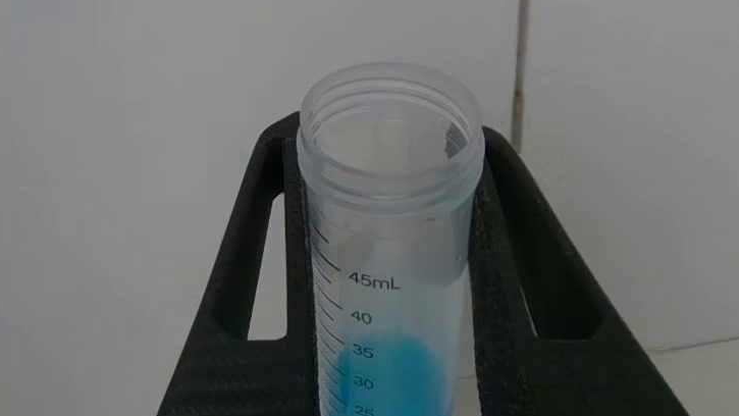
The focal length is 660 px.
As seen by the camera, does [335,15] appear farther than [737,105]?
No

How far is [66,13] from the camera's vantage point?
0.228 m

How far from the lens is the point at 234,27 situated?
0.241 m

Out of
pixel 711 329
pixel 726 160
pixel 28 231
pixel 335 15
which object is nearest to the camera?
pixel 335 15

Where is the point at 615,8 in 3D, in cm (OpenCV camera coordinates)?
(9.8, -8.0, 26.3)

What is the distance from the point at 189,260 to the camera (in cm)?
31.0

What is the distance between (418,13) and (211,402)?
0.669 feet

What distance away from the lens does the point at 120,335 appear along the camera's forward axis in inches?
13.18

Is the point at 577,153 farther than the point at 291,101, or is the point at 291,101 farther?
the point at 577,153

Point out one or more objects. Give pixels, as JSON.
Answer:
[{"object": "blue tube", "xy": [388, 273]}]

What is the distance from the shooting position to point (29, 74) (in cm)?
24.1

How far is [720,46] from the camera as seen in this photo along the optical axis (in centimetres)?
28.3

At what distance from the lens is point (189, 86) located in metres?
0.254

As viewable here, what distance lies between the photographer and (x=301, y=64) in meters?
0.255

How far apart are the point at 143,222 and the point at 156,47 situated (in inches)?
3.42

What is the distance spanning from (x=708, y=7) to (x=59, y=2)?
0.254 m

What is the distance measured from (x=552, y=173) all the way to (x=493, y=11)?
0.300ft

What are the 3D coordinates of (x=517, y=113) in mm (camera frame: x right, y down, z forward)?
(64, -41, 288)
